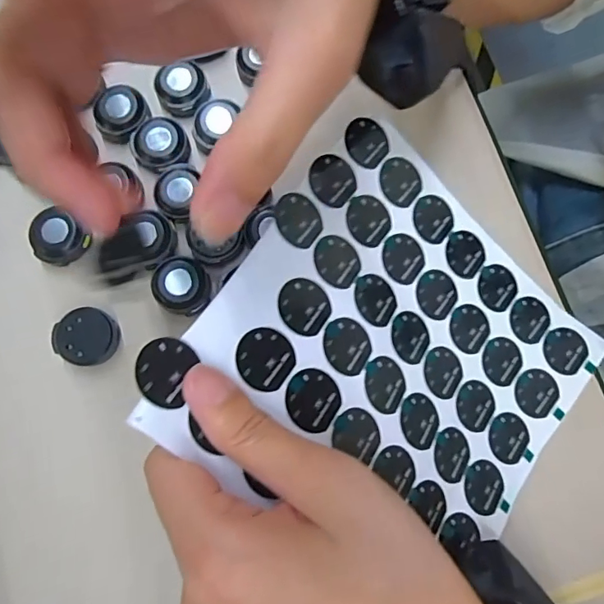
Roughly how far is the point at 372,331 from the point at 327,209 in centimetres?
5.8

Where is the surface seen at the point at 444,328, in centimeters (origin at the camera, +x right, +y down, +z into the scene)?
(7.0, 1.3, 24.0)

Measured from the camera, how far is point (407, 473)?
0.689ft

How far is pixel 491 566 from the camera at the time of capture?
200 millimetres

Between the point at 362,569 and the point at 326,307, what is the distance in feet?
0.334

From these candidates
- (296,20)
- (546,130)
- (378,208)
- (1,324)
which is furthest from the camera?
(546,130)

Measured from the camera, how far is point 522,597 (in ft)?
0.620

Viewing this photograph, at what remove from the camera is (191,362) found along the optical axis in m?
0.175

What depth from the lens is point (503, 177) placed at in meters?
0.280

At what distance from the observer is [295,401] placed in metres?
0.189

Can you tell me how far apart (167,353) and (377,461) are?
3.83 inches

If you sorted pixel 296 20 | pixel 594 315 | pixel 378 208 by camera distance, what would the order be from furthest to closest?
pixel 594 315
pixel 378 208
pixel 296 20

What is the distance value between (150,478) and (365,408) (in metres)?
0.089

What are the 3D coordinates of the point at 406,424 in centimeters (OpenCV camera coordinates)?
(4.6, 5.4, 21.6)

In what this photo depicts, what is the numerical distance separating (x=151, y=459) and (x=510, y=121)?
0.359 m

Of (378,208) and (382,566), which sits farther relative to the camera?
(378,208)

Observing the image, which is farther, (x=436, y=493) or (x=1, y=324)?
(x=1, y=324)

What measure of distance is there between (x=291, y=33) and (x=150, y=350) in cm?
10.8

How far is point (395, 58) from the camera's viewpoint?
0.610 feet

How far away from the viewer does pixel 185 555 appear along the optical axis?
142mm

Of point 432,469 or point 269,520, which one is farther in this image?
point 432,469

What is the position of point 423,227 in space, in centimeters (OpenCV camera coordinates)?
(6.0, -3.7, 24.3)

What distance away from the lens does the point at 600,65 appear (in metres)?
0.395
